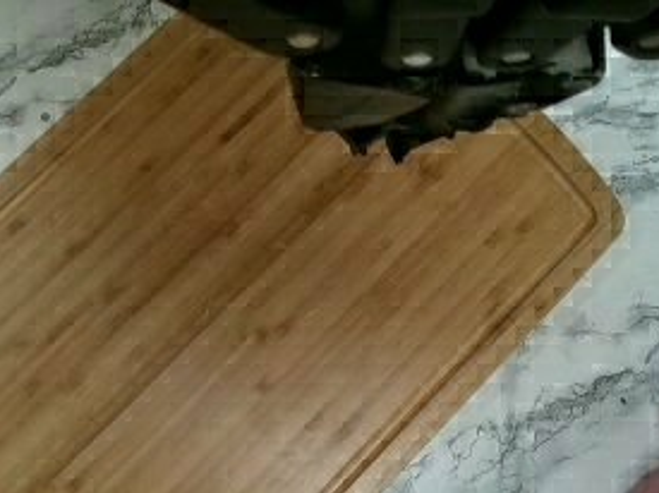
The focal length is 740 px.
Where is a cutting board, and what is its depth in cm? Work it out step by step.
Position in the image: (233, 324)
Endpoints: (55, 124), (390, 480)
Size in pixels = √((390 - 55)² + (480 - 124)²) = 489 px
True size ≈ 29.5 cm
Depth = focal length · true size / size in pixels = 740 · 29.5 / 489 = 44.6 cm
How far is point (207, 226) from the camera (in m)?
0.445
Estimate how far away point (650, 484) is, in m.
0.408
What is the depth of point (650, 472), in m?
0.431
